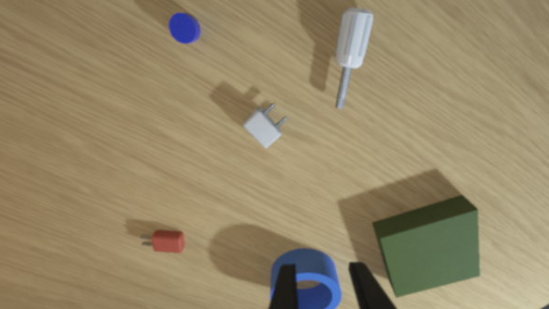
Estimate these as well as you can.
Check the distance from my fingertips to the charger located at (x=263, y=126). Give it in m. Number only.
0.198
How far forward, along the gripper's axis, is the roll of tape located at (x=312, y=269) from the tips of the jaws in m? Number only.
0.168
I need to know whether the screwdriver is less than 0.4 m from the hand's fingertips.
yes
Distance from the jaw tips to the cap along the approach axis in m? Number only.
0.201
